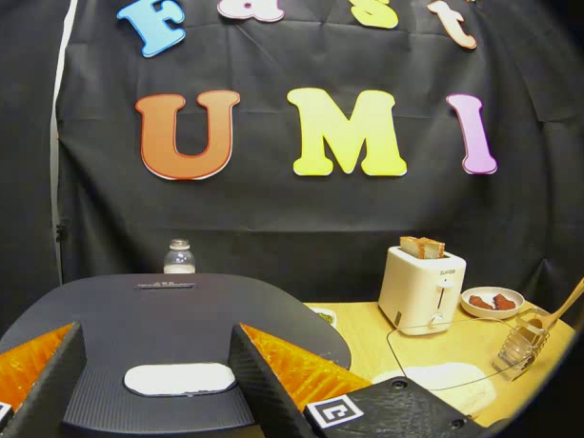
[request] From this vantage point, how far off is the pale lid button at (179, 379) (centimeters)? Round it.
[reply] 12 cm
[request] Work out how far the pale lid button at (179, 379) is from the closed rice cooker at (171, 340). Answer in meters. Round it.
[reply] 0.04 m
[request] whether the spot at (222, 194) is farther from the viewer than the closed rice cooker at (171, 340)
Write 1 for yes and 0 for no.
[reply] 1
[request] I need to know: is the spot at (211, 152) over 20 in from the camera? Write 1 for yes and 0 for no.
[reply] 1
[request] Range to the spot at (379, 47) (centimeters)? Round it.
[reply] 83 cm
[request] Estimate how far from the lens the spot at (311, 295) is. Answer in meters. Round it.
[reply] 0.85 m
